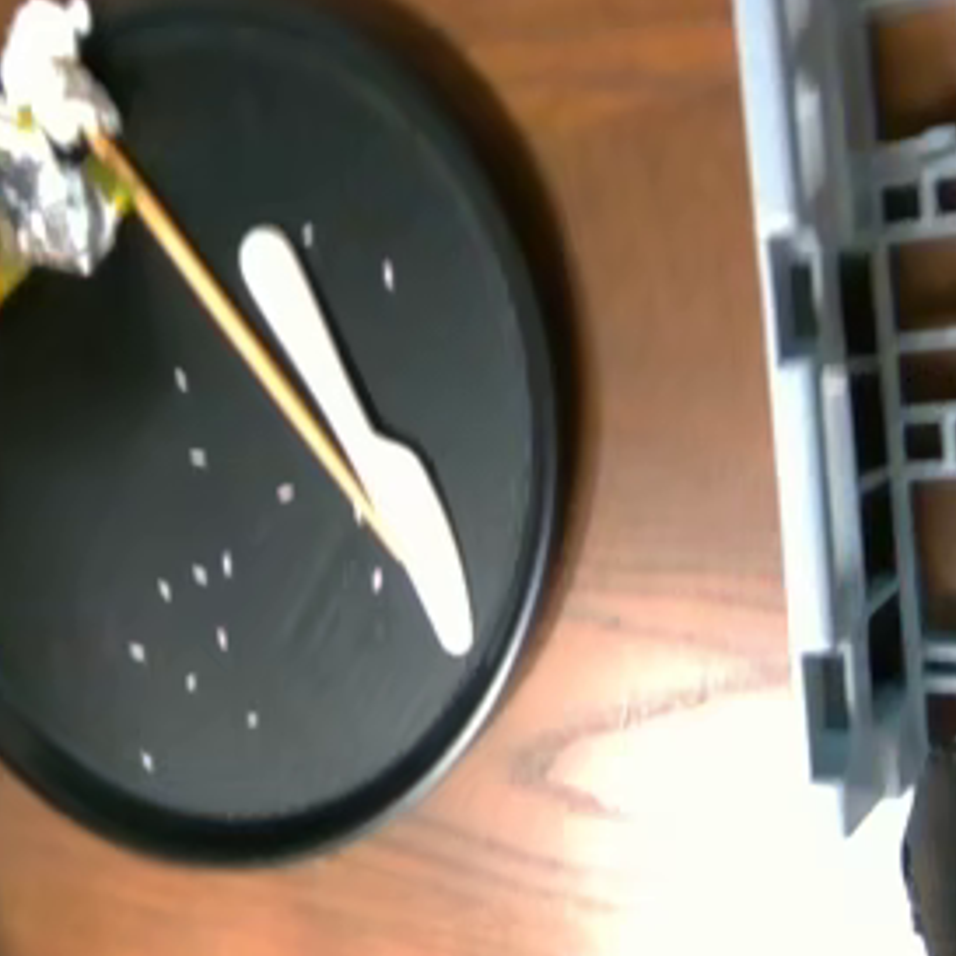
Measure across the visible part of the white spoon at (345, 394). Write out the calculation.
True size ≈ 17.4 cm
Endpoints: (255, 228), (472, 628)
Size in pixels = √((472 − 255)² + (628 − 228)²) = 455 px
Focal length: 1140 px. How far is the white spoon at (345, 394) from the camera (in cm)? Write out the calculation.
Depth = focal length × true size ÷ size in pixels = 1140 × 17.4 ÷ 455 = 43.6 cm
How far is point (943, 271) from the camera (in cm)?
31.3
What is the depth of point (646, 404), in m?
0.372
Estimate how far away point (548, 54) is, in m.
0.383
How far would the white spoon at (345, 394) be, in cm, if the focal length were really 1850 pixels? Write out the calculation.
Depth = focal length × true size ÷ size in pixels = 1850 × 17.4 ÷ 455 = 70.7 cm
